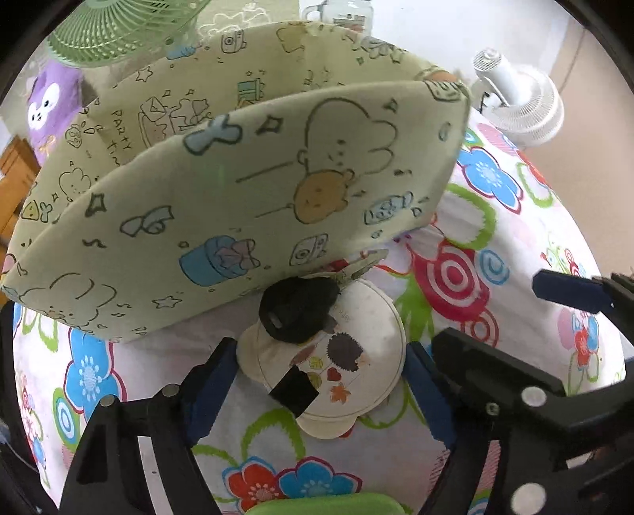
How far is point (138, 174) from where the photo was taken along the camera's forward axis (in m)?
0.034

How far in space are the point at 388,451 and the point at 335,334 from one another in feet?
0.221

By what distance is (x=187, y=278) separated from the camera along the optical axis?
0.259 feet

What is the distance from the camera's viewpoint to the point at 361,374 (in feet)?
0.330

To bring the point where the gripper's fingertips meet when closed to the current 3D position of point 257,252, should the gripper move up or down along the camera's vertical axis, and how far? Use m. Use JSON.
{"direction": "up", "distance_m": 0.043}

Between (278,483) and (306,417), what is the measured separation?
4.6 centimetres

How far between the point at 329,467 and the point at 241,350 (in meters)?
0.073

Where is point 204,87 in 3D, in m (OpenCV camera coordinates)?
(-0.082, -0.135, 0.120)

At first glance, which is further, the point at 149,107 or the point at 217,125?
the point at 149,107

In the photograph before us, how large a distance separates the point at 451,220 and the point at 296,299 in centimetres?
11.6

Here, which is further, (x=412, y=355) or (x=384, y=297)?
(x=384, y=297)

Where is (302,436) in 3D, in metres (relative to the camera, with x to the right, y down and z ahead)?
(-0.008, 0.076, 0.098)

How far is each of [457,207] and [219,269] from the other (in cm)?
15.7

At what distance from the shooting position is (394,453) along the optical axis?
9.3 centimetres

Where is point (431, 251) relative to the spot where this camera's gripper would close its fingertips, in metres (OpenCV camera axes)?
(0.067, -0.050, 0.004)

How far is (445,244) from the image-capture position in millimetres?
137

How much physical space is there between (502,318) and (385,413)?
0.093 meters

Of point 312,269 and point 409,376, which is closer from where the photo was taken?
point 409,376

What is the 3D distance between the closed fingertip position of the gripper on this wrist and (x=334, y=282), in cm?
3.6

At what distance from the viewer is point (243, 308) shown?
0.121 m

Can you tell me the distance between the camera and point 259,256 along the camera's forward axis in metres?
0.088

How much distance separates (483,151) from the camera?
0.592ft

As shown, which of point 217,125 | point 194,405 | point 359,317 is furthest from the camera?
point 359,317

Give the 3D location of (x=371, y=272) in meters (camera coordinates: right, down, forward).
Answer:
(0.028, -0.002, 0.130)

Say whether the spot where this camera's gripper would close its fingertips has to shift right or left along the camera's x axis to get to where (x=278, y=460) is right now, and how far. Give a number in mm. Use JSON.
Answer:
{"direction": "left", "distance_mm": 19}

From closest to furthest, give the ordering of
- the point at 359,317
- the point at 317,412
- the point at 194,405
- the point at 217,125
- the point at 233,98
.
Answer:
the point at 217,125 < the point at 194,405 < the point at 317,412 < the point at 359,317 < the point at 233,98

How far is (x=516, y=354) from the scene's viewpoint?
10.9 centimetres
